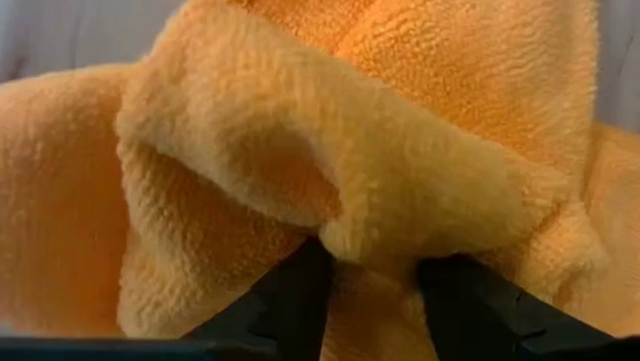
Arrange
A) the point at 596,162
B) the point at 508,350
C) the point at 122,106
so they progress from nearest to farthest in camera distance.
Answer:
the point at 508,350 < the point at 122,106 < the point at 596,162

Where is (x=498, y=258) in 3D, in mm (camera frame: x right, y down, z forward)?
(40, 18, 90)

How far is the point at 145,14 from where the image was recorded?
10.4cm

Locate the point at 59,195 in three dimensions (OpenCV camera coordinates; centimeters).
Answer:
(-5.5, 0.3, 8.9)

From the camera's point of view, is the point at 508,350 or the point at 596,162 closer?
the point at 508,350

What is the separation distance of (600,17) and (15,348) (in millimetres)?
142

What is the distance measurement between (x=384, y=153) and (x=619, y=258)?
83 millimetres

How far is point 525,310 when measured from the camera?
65 mm

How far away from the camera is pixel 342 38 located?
10.1 cm

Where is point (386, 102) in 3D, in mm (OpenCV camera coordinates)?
(13, -15, 80)

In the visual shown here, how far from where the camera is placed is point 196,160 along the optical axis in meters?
0.082

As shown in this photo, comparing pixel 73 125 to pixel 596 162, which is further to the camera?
pixel 596 162

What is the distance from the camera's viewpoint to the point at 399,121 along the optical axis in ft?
0.263

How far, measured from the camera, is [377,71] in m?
0.095

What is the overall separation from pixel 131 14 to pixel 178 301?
0.070 metres

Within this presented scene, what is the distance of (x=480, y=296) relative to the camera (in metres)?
0.071

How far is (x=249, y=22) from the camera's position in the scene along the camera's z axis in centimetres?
8.1

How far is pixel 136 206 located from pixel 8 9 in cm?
6.0

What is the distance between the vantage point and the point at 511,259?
90 mm

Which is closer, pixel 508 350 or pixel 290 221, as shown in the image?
pixel 508 350

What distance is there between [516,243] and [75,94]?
9.9 cm

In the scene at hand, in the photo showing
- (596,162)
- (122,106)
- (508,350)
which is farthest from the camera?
(596,162)
